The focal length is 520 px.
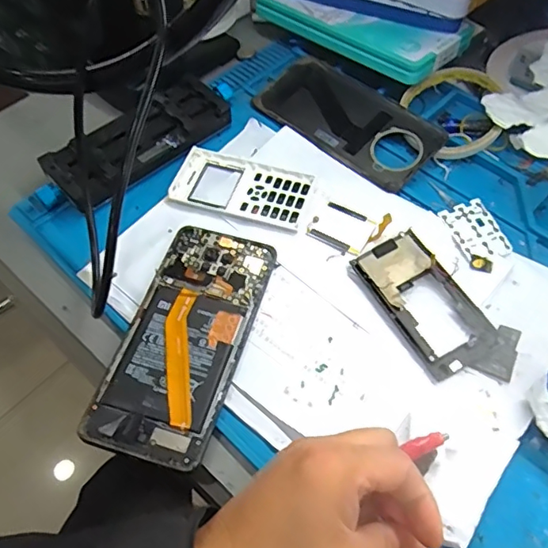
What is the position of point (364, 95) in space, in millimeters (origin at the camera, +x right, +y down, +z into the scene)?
(78, -153, 451)

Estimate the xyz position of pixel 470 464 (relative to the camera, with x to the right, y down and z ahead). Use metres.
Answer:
(0.113, 0.109, 0.297)

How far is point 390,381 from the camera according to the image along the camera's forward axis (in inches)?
12.79

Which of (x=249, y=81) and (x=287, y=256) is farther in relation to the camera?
(x=249, y=81)

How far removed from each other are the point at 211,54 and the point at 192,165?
0.14m

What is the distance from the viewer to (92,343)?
1.196 feet

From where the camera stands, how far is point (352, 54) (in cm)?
44.7

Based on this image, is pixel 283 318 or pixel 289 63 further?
pixel 289 63

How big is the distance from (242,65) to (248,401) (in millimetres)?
331

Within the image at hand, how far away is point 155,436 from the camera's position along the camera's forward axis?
0.30 metres

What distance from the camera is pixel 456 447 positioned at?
0.997 ft

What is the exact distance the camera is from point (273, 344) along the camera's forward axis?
1.129ft

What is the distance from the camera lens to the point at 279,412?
0.32m

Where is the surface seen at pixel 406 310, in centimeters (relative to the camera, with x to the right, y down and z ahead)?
(8.8, 2.4, 34.7)

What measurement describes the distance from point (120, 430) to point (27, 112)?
0.33m

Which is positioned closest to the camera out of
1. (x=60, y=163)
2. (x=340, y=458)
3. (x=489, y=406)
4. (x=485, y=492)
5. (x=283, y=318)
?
(x=340, y=458)

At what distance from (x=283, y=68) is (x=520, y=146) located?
8.67 inches

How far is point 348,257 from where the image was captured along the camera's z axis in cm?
37.8

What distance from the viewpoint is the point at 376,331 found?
0.34 m

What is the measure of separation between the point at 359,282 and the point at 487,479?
14.4 centimetres

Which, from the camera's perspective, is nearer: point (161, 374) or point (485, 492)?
point (485, 492)

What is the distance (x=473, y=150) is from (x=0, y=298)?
1.14 metres

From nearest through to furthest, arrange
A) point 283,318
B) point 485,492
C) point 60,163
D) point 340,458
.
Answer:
point 340,458, point 485,492, point 283,318, point 60,163
